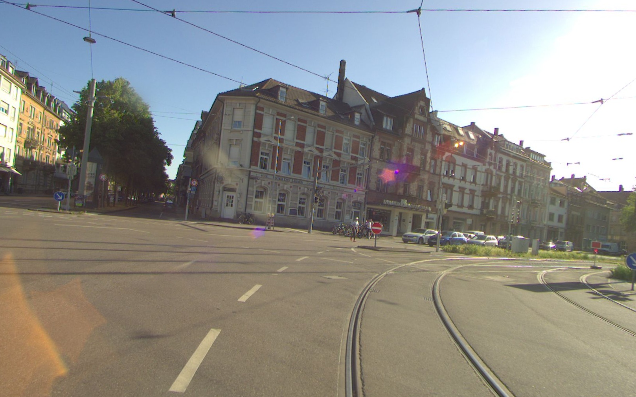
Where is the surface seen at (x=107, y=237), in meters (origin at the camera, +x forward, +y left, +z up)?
(12.21, 6.74, -1.19)

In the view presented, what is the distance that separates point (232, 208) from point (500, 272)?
83.3 feet

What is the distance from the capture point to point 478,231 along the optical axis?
166ft

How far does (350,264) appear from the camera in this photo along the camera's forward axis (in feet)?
40.1

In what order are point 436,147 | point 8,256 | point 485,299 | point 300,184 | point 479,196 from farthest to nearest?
point 479,196
point 436,147
point 300,184
point 485,299
point 8,256

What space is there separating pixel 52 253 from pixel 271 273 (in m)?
4.71

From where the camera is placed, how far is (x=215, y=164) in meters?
38.9

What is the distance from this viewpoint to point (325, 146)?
40.8 meters

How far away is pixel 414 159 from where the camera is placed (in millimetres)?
48893

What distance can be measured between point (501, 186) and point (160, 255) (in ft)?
210

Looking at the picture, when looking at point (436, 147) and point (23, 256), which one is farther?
point (436, 147)

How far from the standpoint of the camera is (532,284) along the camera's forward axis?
12.6 metres

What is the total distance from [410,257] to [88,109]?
27805 mm

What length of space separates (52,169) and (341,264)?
256ft

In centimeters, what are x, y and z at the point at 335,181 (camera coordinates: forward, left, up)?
(4181, -183, 172)

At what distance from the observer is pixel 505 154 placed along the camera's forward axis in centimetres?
6412

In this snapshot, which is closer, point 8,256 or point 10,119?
point 8,256

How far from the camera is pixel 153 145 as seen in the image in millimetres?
41514

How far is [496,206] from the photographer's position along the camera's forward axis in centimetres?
6371

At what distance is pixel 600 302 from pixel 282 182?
29657 mm

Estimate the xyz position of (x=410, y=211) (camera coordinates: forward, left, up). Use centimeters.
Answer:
(4880, -1155, -162)

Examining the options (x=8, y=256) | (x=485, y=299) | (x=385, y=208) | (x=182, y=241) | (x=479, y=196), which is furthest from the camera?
(x=479, y=196)

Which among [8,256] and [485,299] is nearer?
[8,256]
